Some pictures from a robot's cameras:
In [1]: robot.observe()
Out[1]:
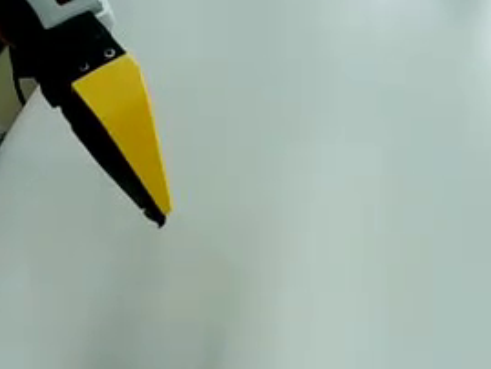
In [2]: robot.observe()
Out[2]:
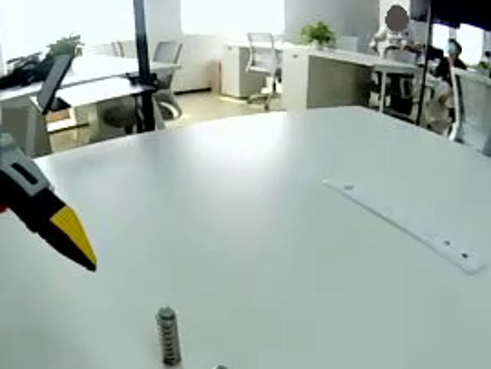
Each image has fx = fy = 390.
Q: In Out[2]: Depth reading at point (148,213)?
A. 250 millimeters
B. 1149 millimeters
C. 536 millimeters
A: C. 536 millimeters
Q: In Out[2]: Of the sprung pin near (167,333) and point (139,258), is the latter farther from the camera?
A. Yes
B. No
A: A. Yes
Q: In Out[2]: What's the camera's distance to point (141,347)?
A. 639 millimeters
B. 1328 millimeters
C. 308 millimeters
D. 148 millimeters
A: C. 308 millimeters
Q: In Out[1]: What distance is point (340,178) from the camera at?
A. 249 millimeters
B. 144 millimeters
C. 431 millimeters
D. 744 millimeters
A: A. 249 millimeters
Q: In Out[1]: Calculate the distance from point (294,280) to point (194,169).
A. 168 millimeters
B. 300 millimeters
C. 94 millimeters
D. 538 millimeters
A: C. 94 millimeters
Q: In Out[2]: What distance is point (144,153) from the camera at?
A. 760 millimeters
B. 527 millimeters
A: A. 760 millimeters
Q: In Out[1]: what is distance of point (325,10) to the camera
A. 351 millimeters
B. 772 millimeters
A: A. 351 millimeters
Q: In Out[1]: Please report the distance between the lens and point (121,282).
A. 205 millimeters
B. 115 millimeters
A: A. 205 millimeters
